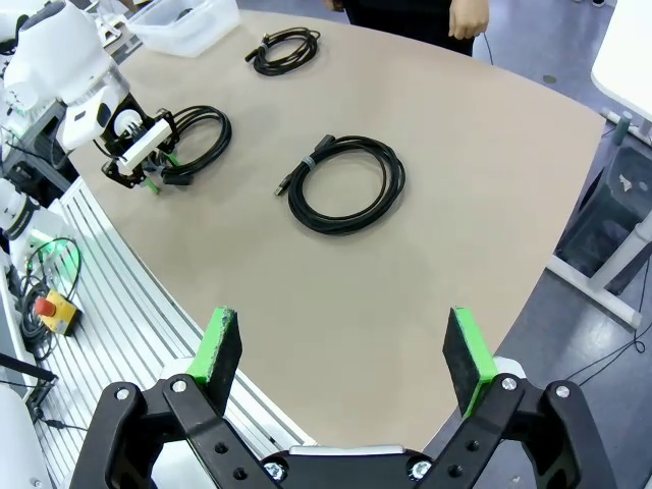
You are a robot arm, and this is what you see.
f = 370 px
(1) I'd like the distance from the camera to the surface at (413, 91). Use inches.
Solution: Roughly 20.8 in from the viewpoint.
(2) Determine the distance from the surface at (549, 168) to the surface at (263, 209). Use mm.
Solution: It comes to 392 mm.
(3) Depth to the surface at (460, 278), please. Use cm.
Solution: Estimated at 38.8 cm.
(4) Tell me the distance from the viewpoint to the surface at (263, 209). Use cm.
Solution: The camera is 49.7 cm from the surface at (263, 209).
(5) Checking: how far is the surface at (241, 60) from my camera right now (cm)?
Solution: 69.5 cm from the camera.
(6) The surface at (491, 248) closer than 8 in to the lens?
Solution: no
